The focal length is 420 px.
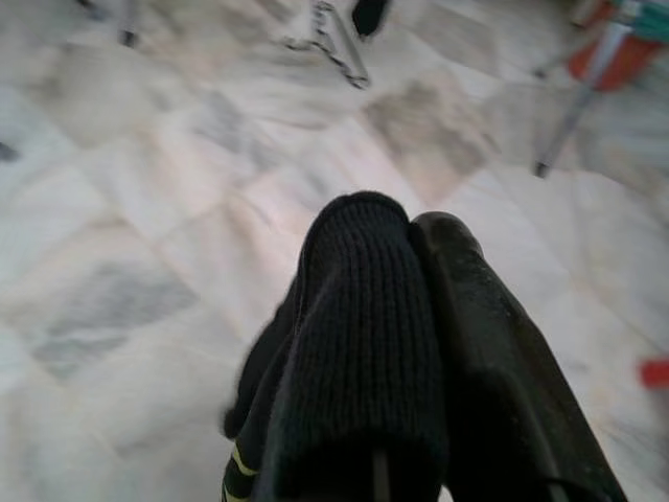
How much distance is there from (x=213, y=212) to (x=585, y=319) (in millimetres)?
782

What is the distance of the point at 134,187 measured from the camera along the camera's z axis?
830 millimetres

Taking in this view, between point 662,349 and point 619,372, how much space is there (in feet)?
0.40

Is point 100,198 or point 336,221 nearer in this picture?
point 336,221

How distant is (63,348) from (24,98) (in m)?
0.55

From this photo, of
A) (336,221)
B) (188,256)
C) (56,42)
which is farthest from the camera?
(56,42)

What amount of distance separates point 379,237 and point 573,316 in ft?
3.05

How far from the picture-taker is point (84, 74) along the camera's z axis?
3.051 feet

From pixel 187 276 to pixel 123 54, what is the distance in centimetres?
58.5

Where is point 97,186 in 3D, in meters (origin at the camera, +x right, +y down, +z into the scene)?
(-0.462, -0.113, 0.821)

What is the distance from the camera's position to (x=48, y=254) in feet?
2.50

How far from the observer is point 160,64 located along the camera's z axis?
98.7 centimetres

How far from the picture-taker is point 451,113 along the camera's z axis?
1092 millimetres

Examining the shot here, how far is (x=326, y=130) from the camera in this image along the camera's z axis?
981 mm

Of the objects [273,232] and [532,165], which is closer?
[273,232]

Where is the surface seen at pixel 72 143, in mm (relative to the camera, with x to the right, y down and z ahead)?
(-529, -204, 850)

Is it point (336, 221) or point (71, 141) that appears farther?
point (71, 141)

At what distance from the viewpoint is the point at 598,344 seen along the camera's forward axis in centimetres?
83.8

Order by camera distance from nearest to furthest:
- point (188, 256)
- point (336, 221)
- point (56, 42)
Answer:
point (336, 221) < point (188, 256) < point (56, 42)

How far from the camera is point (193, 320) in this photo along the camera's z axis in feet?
2.43

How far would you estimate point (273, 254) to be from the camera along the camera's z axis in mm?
815

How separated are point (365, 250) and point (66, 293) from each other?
2.708ft

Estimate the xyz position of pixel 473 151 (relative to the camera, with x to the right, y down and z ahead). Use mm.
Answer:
(341, -230, 1036)
